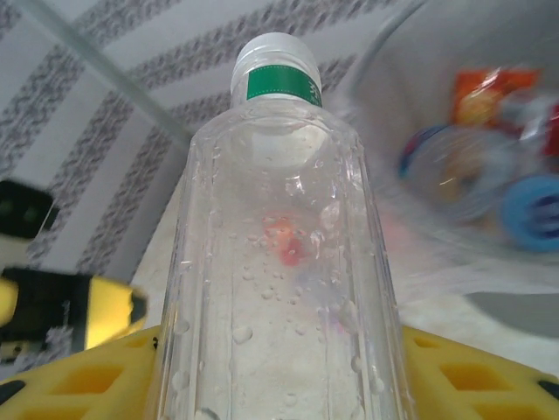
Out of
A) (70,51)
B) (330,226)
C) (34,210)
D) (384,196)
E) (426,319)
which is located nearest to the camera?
(330,226)

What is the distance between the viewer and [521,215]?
0.493 feet

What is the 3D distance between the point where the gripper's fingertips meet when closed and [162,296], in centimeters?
68.1

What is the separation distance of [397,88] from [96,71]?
2.452 ft

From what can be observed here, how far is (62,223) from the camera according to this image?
74.2cm

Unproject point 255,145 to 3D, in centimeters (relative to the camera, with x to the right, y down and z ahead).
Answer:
(-0.7, -1.9, 9.8)

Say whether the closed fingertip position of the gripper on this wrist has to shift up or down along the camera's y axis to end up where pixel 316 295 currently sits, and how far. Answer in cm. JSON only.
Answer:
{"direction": "up", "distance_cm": 1.7}

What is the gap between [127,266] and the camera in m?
0.86

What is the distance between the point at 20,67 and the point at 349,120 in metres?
0.74

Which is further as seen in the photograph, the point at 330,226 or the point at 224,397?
the point at 330,226

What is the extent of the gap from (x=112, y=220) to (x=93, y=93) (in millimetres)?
300

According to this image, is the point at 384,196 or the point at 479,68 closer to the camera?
the point at 384,196

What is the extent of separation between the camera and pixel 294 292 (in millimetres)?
76

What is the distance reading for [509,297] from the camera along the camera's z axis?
361mm

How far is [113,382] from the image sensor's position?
6.4cm

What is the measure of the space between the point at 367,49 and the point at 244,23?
0.39 meters

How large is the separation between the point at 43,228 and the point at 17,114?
572mm

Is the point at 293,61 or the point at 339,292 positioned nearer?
the point at 339,292

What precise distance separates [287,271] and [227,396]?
1.12 inches

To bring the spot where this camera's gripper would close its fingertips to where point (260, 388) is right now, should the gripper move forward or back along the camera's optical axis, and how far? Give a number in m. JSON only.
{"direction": "back", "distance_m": 0.028}

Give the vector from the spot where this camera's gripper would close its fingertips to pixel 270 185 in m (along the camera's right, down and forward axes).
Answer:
(-0.003, -0.043, 0.000)

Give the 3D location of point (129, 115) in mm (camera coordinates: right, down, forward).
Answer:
(-378, -248, 861)

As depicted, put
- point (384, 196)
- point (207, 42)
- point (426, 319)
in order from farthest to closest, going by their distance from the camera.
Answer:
point (207, 42), point (426, 319), point (384, 196)

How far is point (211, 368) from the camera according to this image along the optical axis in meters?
0.07

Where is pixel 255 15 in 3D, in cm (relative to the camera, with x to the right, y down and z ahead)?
(-4.1, -33.5, 57.6)

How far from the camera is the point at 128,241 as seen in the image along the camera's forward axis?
86.4 centimetres

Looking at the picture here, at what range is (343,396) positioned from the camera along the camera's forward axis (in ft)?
0.21
